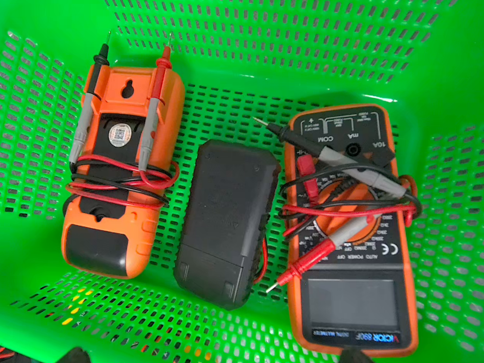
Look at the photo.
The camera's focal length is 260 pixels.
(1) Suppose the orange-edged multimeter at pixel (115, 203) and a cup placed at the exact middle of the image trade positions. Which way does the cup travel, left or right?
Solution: Left
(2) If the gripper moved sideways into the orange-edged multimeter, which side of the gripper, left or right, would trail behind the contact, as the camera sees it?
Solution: Right
